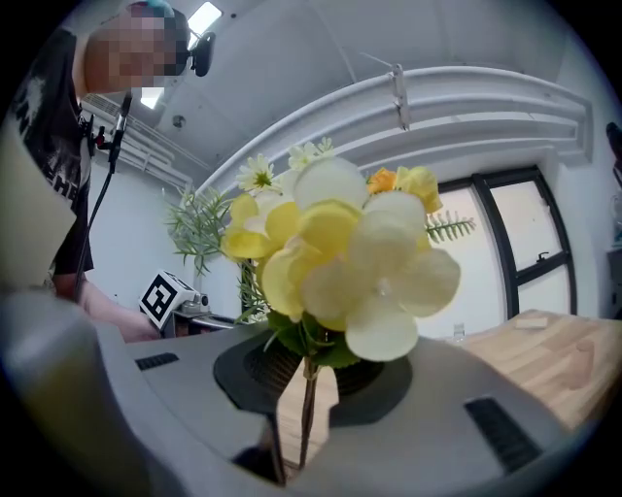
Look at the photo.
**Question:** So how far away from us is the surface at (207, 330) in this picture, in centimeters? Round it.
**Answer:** Around 16 centimeters

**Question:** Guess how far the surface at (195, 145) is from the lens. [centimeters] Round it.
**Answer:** Around 167 centimeters

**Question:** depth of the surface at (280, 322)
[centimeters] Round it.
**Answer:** Around 8 centimeters

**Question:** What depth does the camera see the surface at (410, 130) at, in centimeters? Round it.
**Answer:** Around 73 centimeters

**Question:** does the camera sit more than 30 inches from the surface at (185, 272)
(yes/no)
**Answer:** Yes

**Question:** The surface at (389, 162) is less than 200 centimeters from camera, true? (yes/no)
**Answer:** Yes

